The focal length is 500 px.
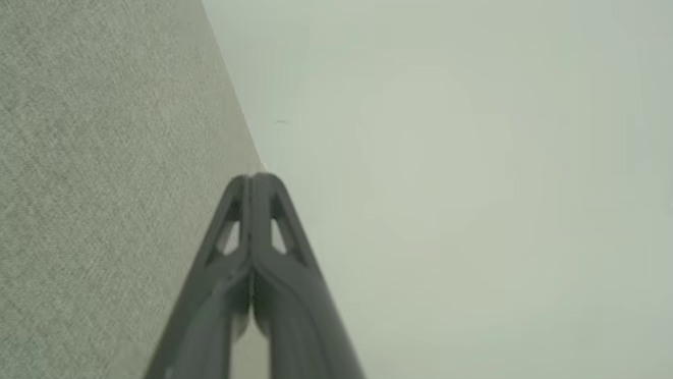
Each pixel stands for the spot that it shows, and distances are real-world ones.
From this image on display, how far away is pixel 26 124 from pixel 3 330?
0.083 meters

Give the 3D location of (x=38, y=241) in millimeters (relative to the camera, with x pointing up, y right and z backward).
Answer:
(-22, -120, -181)

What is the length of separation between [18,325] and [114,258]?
2.66 inches

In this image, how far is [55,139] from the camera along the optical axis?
0.658 ft

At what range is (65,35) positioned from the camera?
221 mm

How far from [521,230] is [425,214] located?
147 millimetres

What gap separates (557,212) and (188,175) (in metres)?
0.598

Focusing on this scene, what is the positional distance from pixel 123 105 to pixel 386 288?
648mm

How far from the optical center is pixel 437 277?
2.737 ft

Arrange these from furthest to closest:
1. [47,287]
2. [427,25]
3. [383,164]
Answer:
[383,164] → [427,25] → [47,287]

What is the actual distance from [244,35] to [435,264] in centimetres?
46.6

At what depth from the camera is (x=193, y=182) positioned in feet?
1.137

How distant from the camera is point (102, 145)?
23.7cm

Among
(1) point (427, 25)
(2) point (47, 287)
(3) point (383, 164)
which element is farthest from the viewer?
(3) point (383, 164)

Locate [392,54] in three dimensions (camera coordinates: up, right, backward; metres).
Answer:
(0.166, 0.067, -0.616)

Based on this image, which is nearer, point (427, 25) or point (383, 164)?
point (427, 25)

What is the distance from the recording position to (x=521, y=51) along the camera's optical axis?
62.7cm

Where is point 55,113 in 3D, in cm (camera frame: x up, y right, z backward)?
(3.5, -12.6, -20.3)

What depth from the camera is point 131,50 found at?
28.9 cm

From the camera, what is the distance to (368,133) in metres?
0.676

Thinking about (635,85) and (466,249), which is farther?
(466,249)

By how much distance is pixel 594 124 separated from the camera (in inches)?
27.04

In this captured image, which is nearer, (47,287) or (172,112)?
(47,287)
